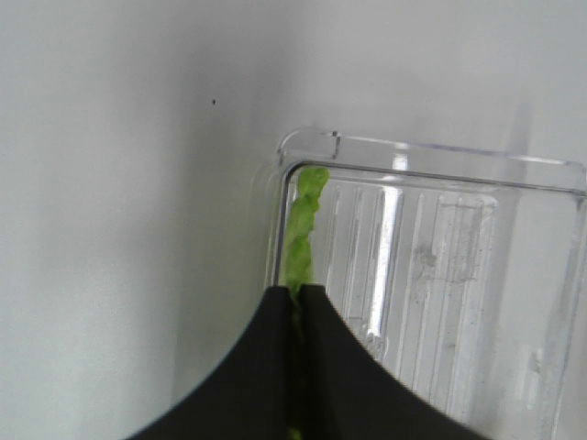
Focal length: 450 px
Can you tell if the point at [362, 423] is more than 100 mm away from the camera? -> No
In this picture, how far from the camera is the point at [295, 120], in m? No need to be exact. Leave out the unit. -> 0.20
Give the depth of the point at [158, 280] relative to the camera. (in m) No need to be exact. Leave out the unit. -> 0.19
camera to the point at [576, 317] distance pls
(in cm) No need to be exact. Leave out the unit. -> 26
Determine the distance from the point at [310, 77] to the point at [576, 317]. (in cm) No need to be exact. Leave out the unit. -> 20
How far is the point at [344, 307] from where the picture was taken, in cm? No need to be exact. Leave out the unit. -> 22
